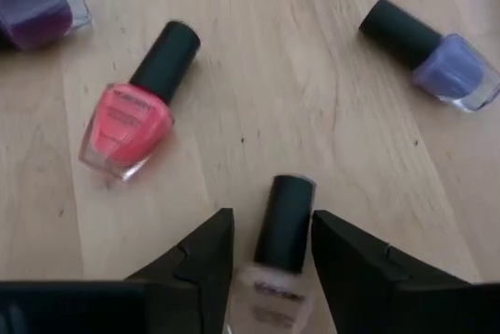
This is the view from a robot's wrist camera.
> To guide a person at the camera from the dark cap @ (x=280, y=254) to the pink-red bottle @ (x=131, y=122), do I say go right or left?
Left.
> If your gaze crosses the photo side to side and lands on the pink-red bottle @ (x=131, y=122) later than the dark cap @ (x=280, y=254), which edge is it heading toward, right or left?
Left.
> If the screen darkens row by row starting at the top, which of the dark cap @ (x=280, y=254) or the pink-red bottle @ (x=131, y=122) goes dark first?
The pink-red bottle.
